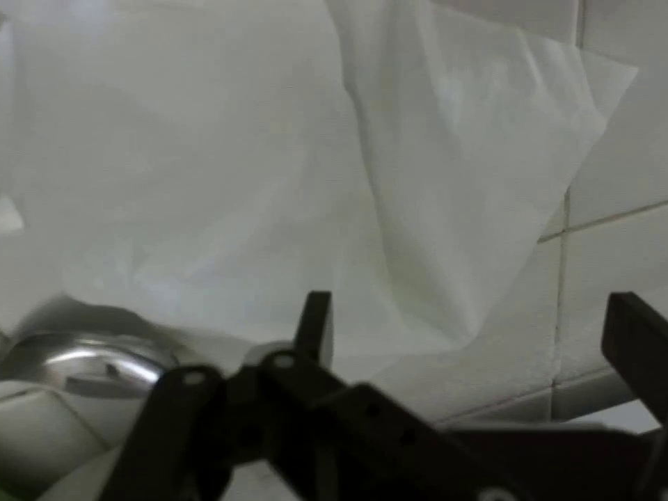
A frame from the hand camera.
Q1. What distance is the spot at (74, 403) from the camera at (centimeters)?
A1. Roughly 22.6 cm.

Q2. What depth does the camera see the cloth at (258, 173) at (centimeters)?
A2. Roughly 17.3 cm.

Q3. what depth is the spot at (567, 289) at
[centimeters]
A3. Roughly 23.4 cm.

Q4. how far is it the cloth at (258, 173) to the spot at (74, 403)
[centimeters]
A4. Roughly 13.5 cm.

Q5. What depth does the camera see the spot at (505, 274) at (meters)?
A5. Roughly 0.221 m.

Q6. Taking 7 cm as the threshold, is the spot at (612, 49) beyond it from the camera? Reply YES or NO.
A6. YES.

